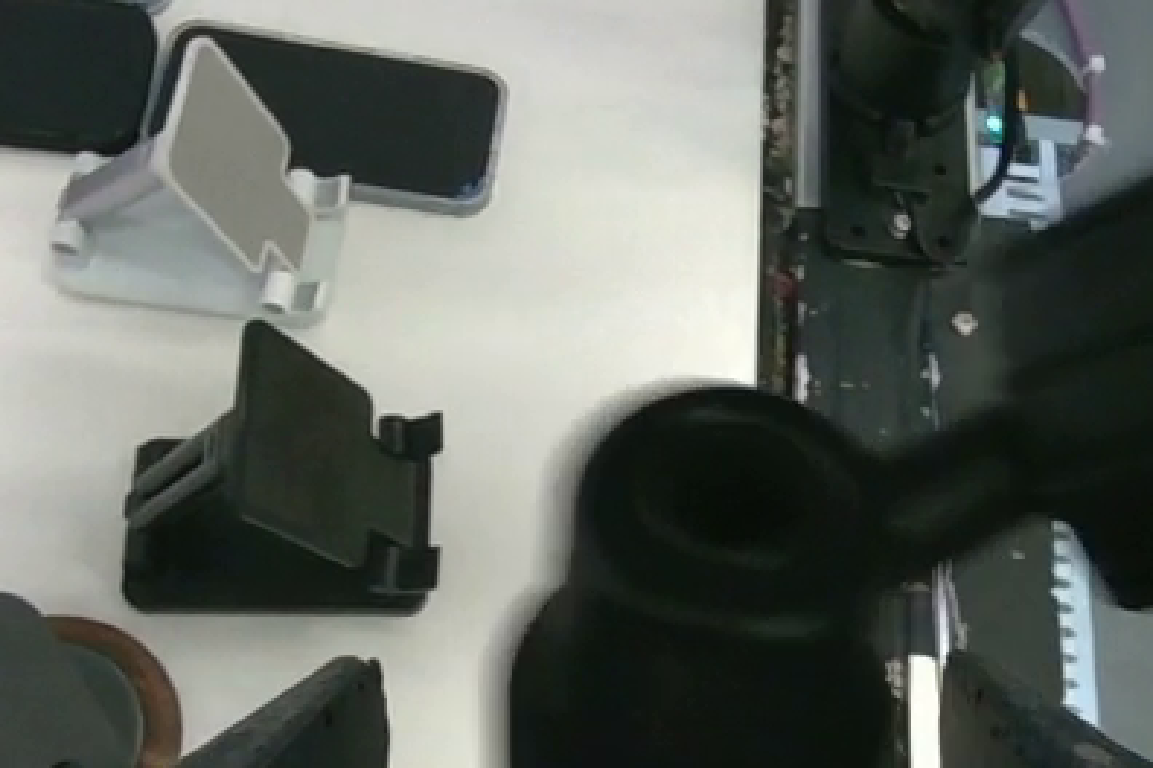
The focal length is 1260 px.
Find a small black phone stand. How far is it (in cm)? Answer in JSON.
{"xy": [278, 507], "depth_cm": 40.2}
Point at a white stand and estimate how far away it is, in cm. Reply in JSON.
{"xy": [211, 196], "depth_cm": 46.0}
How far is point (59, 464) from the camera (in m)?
0.491
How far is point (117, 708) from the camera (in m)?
0.449
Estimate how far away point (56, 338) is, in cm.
50.9
